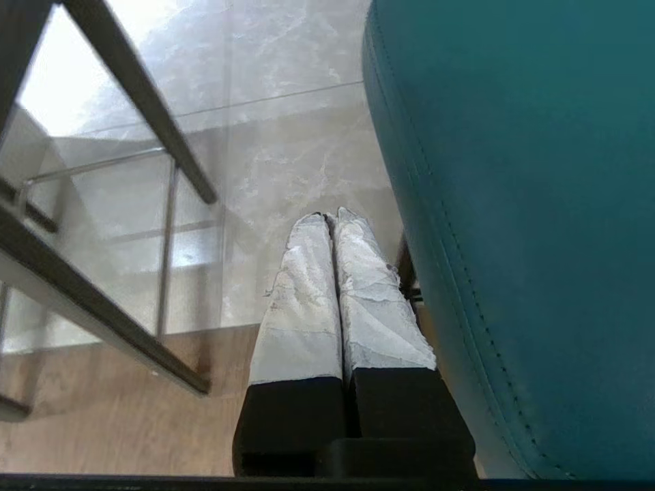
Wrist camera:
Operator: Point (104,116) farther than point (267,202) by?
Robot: 21.8 centimetres
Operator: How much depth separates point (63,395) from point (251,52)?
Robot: 44.3 centimetres
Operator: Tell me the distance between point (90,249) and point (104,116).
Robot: 43.8 centimetres
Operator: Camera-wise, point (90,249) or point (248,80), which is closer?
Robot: point (90,249)
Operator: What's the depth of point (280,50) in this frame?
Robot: 120.2 centimetres
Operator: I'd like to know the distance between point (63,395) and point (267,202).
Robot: 54.1 centimetres
